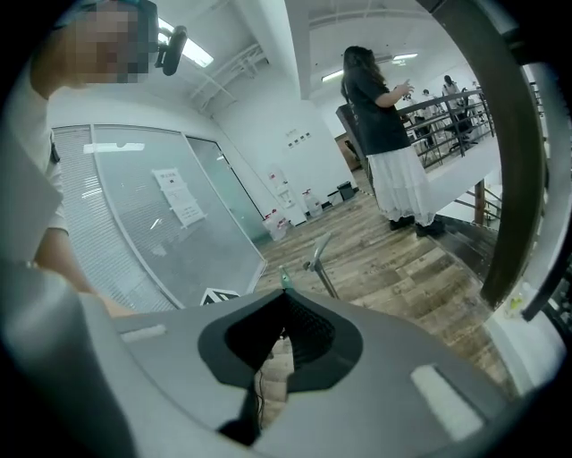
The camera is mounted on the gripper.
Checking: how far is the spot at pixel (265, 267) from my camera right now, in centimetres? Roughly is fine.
193 centimetres
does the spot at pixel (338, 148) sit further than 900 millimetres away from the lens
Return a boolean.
true
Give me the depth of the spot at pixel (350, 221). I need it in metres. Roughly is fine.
1.76 metres
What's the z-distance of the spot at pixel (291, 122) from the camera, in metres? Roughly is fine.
2.29 metres
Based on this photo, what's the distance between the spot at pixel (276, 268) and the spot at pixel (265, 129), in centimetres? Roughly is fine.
262 centimetres
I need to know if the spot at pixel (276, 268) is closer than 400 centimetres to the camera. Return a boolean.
true
